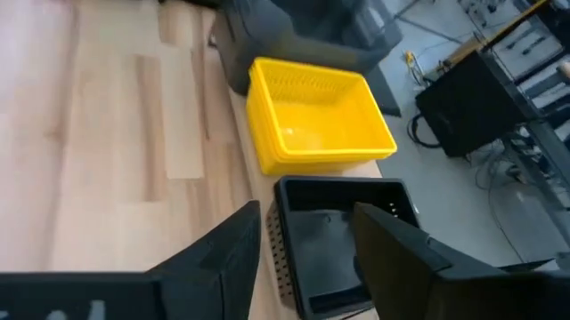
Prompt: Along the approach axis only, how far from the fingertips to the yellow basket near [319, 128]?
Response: 30 centimeters ahead.

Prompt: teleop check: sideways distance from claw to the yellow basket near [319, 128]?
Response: For the yellow basket near [319, 128]: 4 centimeters right.

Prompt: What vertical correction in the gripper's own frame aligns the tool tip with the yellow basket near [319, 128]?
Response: Shift 4 centimeters down.

